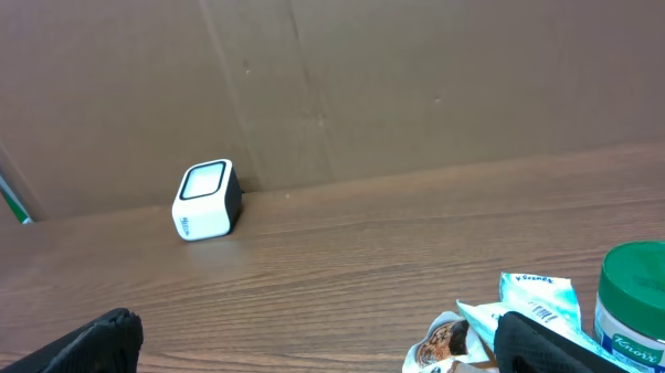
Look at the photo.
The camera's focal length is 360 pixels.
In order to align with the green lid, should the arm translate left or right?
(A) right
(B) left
(A)
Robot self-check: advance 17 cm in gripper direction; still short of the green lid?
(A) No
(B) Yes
(A)
